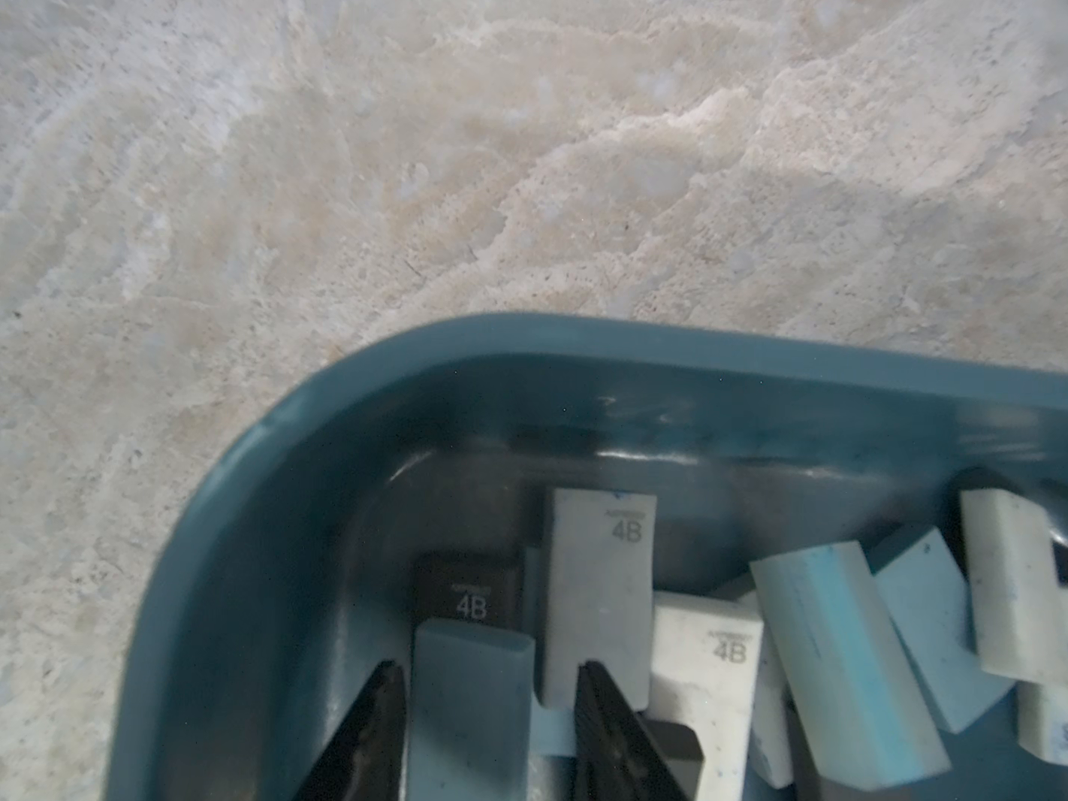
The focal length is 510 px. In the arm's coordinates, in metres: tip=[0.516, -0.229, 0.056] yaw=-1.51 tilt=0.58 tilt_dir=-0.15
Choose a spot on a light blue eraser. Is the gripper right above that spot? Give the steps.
Light blue eraser: at (921, 582)
Spot straight below the gripper: (490, 668)
Error right in the picture ~ 0.117 m
Error up in the picture ~ 0.007 m
Picture right, in the arm's axes = (cos(yaw), sin(yaw)) = (cos(-1.51), sin(-1.51)) = (0.061, -0.998)
Picture up, in the arm's axes = (-sin(yaw), cos(yaw)) = (0.998, 0.061)
Move = error right * picture right + error up * picture up = 0.117 * (0.061, -0.998) + 0.007 * (0.998, 0.061) = (0.014, -0.116) m
Target = tip + move = (0.516, -0.229) + (0.014, -0.116) = (0.530, -0.345) m
Distance to move = sqrt(0.014**2 + (-0.116)**2) = 0.117 m
Lined up (within 0.02 m)? 0.117 >= 0.02, so no
